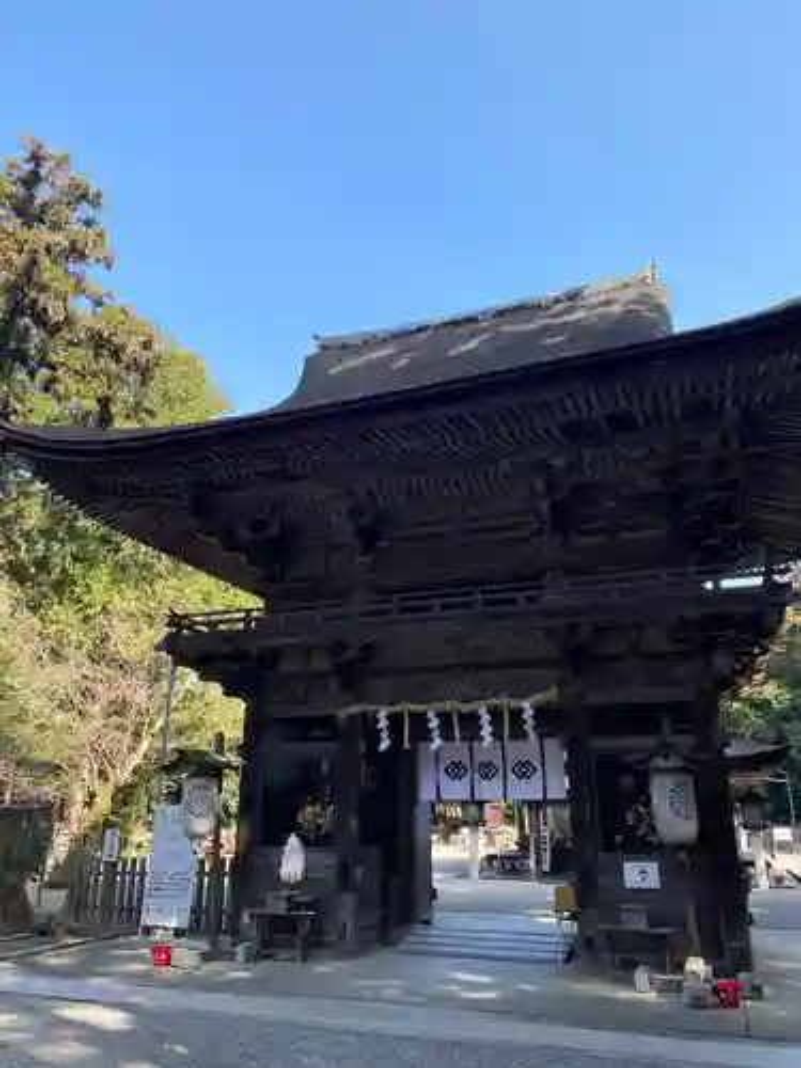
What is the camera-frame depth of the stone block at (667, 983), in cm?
728.1
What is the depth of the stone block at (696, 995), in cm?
683.2
